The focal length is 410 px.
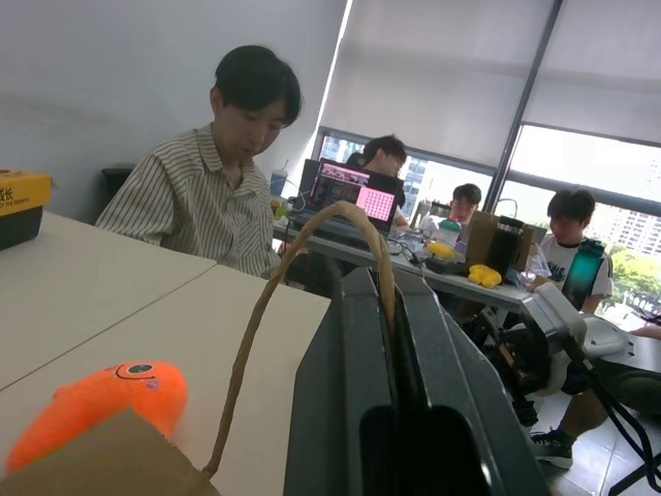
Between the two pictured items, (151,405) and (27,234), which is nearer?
(151,405)

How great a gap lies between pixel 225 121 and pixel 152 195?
240mm

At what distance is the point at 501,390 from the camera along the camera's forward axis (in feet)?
0.207

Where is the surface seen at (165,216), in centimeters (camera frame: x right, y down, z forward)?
(-37.3, -7.8, 95.1)

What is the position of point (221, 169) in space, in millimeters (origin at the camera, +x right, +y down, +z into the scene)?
(-245, -187, 958)

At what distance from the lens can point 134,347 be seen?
420 millimetres

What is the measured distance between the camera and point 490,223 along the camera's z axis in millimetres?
1233

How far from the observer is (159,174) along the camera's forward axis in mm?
915

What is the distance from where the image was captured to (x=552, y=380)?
1.151ft

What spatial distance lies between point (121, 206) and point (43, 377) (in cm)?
67.8

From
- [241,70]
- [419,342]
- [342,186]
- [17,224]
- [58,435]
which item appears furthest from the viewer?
[342,186]

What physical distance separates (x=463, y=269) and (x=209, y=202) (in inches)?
30.89

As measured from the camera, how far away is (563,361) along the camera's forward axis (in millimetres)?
349

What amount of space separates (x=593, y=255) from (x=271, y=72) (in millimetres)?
930

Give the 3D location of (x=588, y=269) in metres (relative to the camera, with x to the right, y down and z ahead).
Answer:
(0.693, 0.052, 1.060)

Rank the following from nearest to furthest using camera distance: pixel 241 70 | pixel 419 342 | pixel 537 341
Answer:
pixel 419 342, pixel 537 341, pixel 241 70

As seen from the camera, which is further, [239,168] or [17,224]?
[239,168]

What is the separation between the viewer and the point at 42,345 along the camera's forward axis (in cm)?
38.5

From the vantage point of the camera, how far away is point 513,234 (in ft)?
3.940

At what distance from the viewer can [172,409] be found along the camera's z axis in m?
0.293

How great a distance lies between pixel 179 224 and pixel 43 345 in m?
0.607

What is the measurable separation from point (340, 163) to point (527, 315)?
1.176 meters
